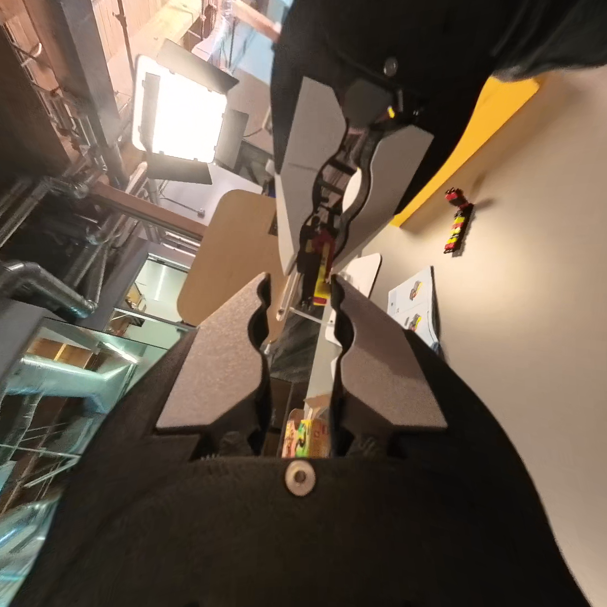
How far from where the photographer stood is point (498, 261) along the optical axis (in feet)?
1.00

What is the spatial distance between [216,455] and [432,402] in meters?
0.06

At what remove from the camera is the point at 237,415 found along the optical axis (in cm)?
6.6

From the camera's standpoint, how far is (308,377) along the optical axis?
2605 mm

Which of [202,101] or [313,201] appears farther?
[202,101]

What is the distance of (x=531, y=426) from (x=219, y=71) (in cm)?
98.5

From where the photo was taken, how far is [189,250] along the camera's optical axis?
15.867 feet

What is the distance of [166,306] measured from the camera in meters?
4.72

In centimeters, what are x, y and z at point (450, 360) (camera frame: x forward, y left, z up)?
(31.9, -18.3, -7.1)

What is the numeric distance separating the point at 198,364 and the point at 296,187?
0.333 ft

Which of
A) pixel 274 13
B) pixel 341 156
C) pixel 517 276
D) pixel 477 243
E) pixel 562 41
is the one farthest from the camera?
pixel 274 13

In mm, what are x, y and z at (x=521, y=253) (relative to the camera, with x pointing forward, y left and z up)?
(284, -240, 55)

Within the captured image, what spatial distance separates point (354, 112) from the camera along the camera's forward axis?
0.14m

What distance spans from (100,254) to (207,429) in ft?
13.53

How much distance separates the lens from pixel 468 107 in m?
0.12

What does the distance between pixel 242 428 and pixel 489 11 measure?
0.17 metres

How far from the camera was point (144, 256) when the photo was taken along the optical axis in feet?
12.99

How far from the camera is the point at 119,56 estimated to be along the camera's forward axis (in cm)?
310.9

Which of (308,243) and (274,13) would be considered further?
(274,13)

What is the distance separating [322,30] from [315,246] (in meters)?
0.09

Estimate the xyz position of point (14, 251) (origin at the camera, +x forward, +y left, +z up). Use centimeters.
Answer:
(251.1, 282.7, 51.4)

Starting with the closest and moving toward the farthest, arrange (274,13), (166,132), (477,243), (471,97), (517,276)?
(471,97)
(517,276)
(477,243)
(166,132)
(274,13)

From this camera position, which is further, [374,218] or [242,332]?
[374,218]
